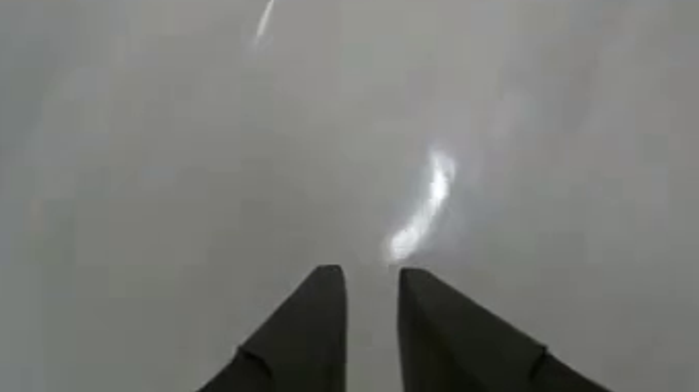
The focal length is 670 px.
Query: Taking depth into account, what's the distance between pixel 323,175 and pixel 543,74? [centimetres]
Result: Looks like 5.6 centimetres.
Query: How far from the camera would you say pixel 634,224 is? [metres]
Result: Close to 0.154 metres.
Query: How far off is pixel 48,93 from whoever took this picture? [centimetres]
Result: Somewhere near 14.5 centimetres.
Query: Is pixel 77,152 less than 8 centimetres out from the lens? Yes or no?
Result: no
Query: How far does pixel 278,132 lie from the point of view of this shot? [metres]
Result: Its depth is about 0.149 metres.
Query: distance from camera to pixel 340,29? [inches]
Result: Approximately 6.0 inches.
